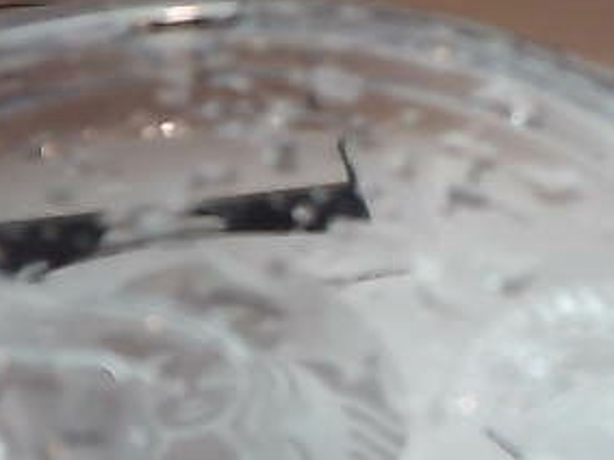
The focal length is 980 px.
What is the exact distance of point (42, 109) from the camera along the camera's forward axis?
24.0cm

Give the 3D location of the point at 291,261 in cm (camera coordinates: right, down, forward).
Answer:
(-0.3, 0.7, 21.9)

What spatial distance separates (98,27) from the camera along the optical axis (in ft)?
0.85

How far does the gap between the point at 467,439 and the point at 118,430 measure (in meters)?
0.07

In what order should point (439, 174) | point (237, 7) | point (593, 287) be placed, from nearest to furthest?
point (593, 287) → point (439, 174) → point (237, 7)

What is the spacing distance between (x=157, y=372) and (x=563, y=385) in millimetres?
83

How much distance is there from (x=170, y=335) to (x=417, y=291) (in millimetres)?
55

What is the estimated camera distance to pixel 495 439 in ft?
0.63

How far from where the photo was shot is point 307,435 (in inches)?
7.47

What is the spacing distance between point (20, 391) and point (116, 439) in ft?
0.07

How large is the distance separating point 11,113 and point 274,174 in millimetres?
63

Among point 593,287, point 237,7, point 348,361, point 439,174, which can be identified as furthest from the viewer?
point 237,7

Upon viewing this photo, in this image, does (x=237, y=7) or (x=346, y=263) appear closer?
(x=346, y=263)

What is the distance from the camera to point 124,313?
0.20m

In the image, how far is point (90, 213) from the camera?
0.22 meters

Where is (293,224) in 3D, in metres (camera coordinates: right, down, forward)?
(-0.003, -0.001, 0.227)

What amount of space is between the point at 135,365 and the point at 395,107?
0.331 feet

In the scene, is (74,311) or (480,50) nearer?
(74,311)

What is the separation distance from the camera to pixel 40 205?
0.732ft

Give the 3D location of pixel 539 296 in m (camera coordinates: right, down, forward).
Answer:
(0.053, 0.015, 0.220)

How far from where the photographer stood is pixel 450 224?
0.775ft

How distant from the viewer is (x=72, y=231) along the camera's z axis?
0.717 ft
